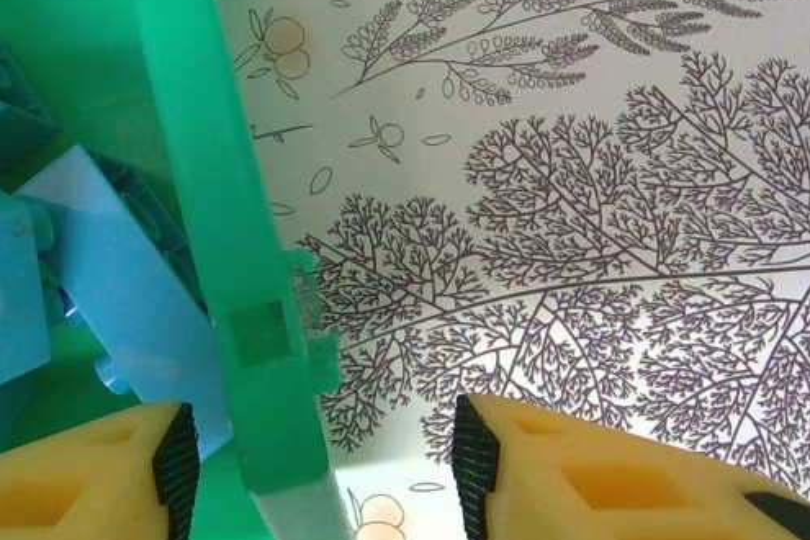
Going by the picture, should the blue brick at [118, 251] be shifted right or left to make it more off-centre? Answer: left
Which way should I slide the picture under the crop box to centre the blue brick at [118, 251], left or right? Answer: right
